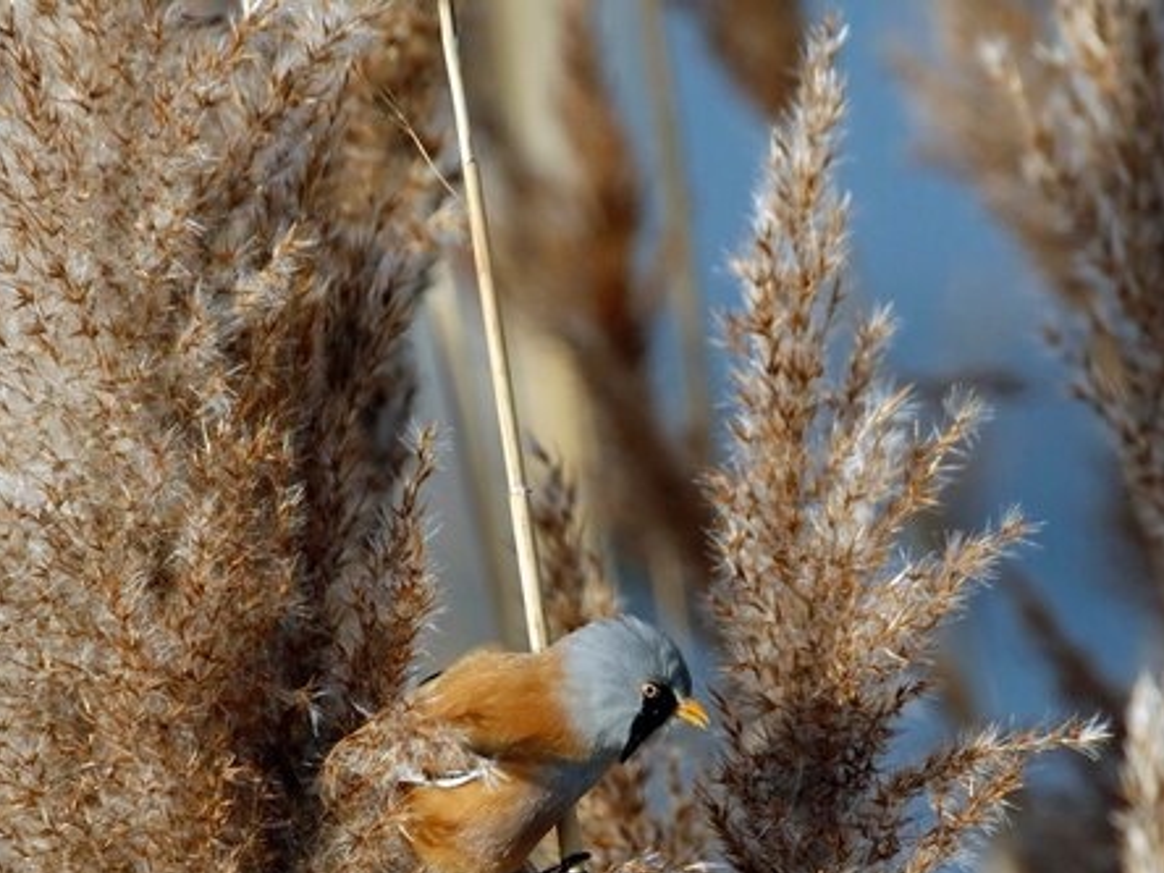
- The reed plume @ (819,680) — depth?
[a] 63.0 centimeters
[b] 122.2 centimeters
- a
- Roughly how far is the bird @ (538,745) from the reed plume @ (819,680) in the actual scene?
[a] 8.9 centimeters
[b] 5.6 centimeters
[c] 22.9 centimeters
[d] 14.3 centimeters
- b
- Camera distance of the bird @ (538,745)?
[a] 63.5 centimeters
[b] 34.0 centimeters
- a
